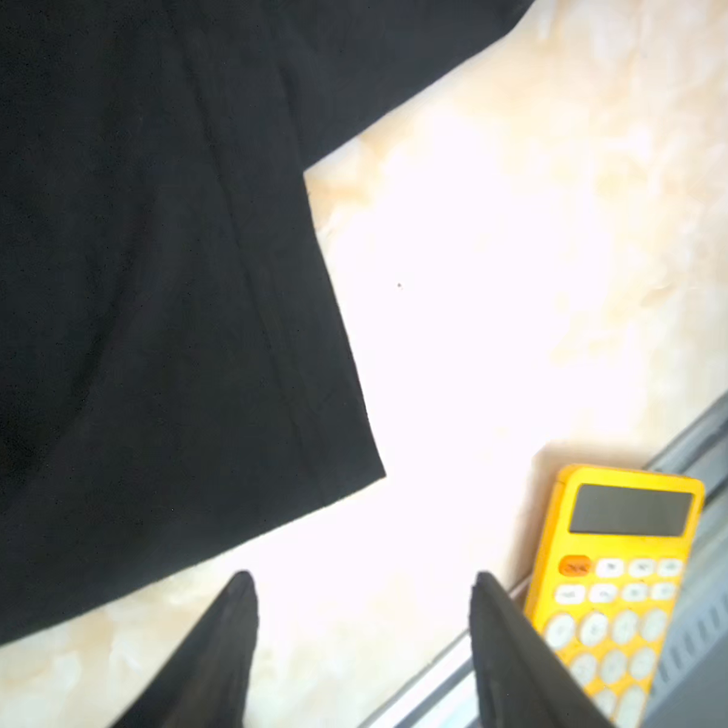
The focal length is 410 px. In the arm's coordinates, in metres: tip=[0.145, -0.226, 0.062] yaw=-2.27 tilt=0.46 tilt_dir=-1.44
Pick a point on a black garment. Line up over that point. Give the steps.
Black garment: at (45, 316)
Spot straight below the gripper: (308, 493)
Gap right in the picture ≈ -0.074 m
Gap up in the picture ≈ 0.060 m
Picture right, in the arm's axes = (cos(yaw), sin(yaw)) = (cos(-2.27), sin(-2.27)) = (-0.644, -0.765)
Picture up, in the arm's axes = (-sin(yaw), cos(yaw)) = (0.765, -0.644)
Move = gap right × picture right + gap up × picture up = -0.074 × (-0.644, -0.765) + 0.060 × (0.765, -0.644) = (0.094, 0.018) m
Goal = tip + move = (0.145, -0.226) + (0.094, 0.018) = (0.239, -0.208) m
Distance to move = √(0.094² + 0.018²) = 0.096 m
Lined up before the move (within 0.02 m)? 0.096 ≥ 0.02, so no
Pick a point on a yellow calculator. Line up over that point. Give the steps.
Yellow calculator: at (613, 568)
Spot straight below the gripper: (308, 493)
Gap right in the picture ≈ 0.133 m
Gap up in the picture ≈ -0.046 m
Picture right, in the arm's axes = (cos(yaw), sin(yaw)) = (cos(-2.27), sin(-2.27)) = (-0.644, -0.765)
Picture up, in the arm's axes = (-sin(yaw), cos(yaw)) = (0.765, -0.644)
Move = gap right × picture right + gap up × picture up = 0.133 × (-0.644, -0.765) + (-0.046) × (0.765, -0.644) = (-0.121, -0.072) m
Goal = tip + move = (0.145, -0.226) + (-0.121, -0.072) = (0.024, -0.298) m
Distance to move = √((-0.121)² + (-0.072)²) = 0.141 m
Lined up before the move (within 0.02 m)? 0.141 ≥ 0.02, so no
